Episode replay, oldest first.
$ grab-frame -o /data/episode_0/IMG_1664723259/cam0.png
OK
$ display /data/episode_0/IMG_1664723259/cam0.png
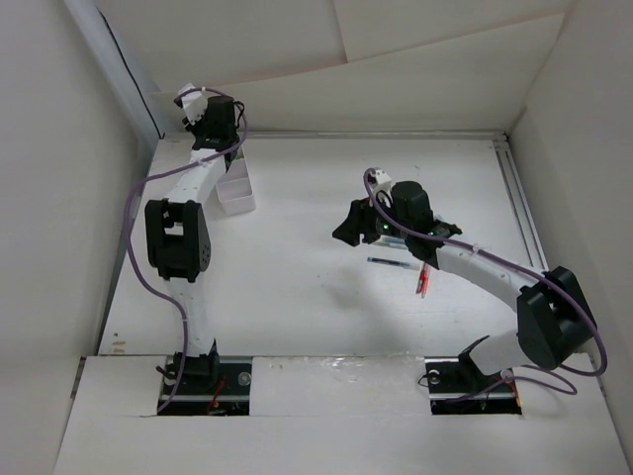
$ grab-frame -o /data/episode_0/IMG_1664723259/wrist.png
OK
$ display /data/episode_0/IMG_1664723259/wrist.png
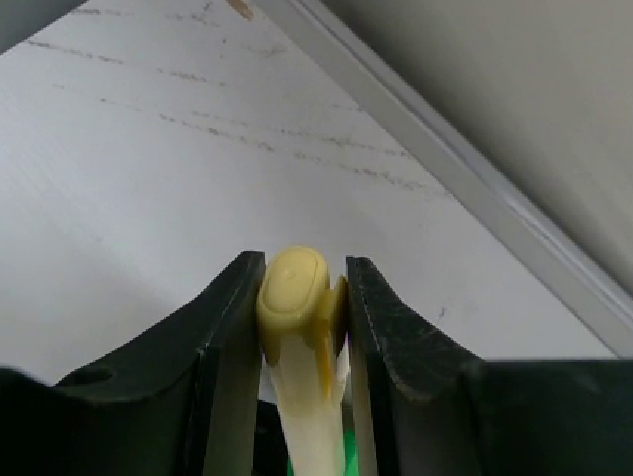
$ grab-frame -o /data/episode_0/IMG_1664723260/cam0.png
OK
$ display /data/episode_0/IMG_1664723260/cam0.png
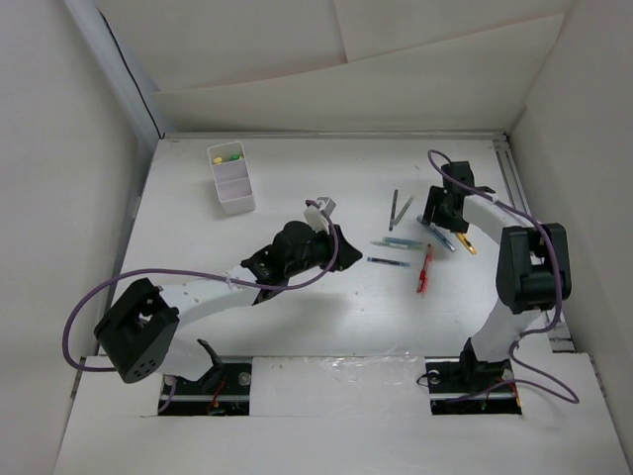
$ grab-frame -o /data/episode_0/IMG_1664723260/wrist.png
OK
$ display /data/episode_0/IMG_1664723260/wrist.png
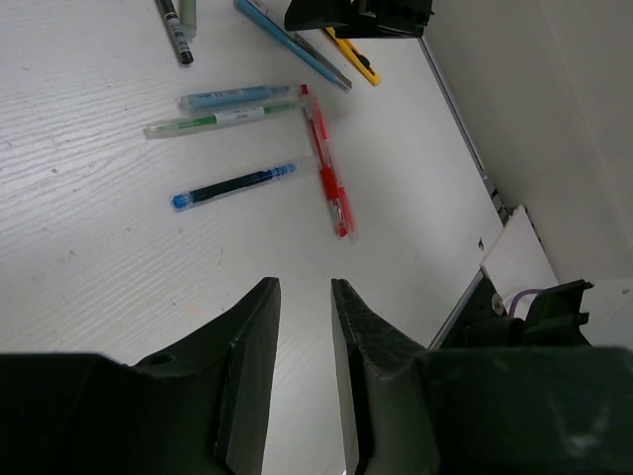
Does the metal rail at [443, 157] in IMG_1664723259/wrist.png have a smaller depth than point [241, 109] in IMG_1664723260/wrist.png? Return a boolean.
false

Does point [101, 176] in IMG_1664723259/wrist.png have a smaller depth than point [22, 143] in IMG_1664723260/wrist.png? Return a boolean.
false

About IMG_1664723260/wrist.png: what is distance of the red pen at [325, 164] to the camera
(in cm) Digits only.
36.8

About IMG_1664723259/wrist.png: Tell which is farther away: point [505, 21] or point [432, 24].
point [432, 24]

